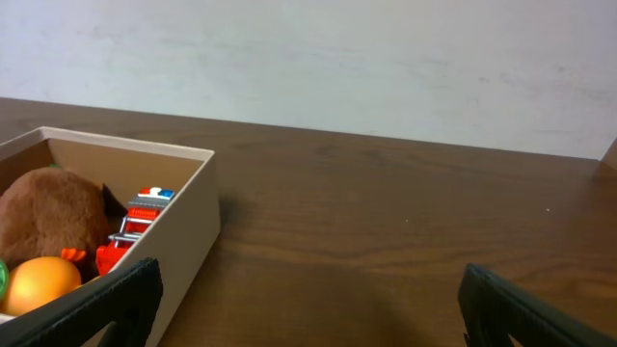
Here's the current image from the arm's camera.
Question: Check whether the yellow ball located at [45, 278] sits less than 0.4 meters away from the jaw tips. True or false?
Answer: true

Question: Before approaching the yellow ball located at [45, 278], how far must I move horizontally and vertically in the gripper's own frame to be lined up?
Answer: left 0.182 meters, down 0.086 meters

